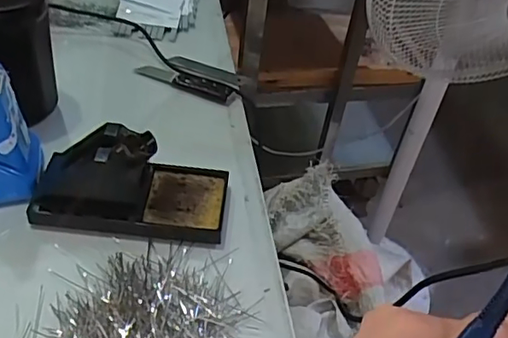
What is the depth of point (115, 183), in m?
0.417
